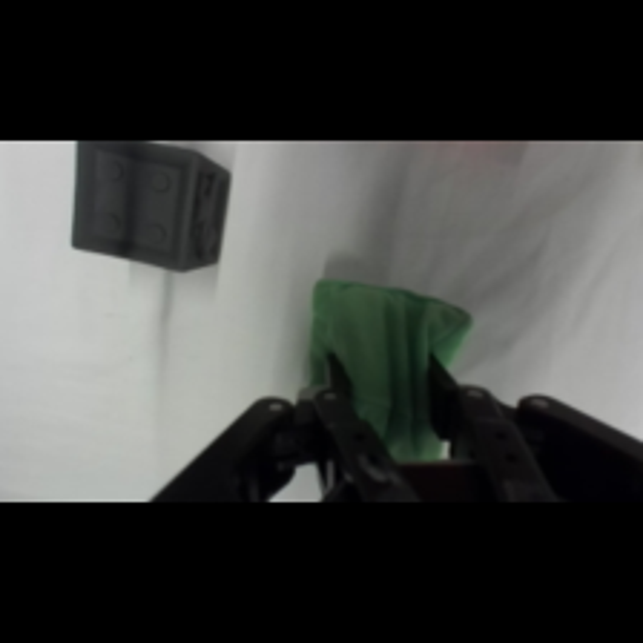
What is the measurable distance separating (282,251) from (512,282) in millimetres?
141

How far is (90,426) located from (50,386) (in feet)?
0.128

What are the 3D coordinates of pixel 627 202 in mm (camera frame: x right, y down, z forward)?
(173, -71, 198)

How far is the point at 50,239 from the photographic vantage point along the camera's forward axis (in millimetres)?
217

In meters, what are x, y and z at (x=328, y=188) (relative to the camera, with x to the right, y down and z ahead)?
(0.003, -0.081, 0.202)

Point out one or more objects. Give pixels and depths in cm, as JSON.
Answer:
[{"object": "green triangle", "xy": [391, 345], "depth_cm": 14.8}, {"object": "white table", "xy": [130, 374], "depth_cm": 23.8}, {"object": "dark block", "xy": [150, 205], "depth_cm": 16.3}]

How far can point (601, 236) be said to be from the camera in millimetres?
203

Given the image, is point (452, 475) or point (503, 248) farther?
point (503, 248)

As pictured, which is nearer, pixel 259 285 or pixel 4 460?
pixel 259 285

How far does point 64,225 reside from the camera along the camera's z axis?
0.215 m

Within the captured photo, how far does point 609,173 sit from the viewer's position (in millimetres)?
194

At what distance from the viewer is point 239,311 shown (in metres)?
0.223

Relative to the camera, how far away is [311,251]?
0.212 m

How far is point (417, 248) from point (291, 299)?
0.083 m

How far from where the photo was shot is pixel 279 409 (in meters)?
0.110

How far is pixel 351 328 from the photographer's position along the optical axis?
15.3 cm

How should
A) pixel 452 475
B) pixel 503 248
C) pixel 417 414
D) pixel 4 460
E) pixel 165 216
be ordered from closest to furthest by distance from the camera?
pixel 452 475 → pixel 417 414 → pixel 165 216 → pixel 503 248 → pixel 4 460

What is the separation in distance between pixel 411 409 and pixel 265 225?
0.447 ft
